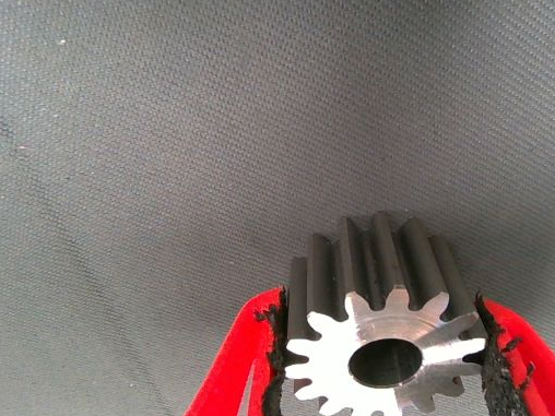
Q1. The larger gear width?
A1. Somewhere near 1.4in.

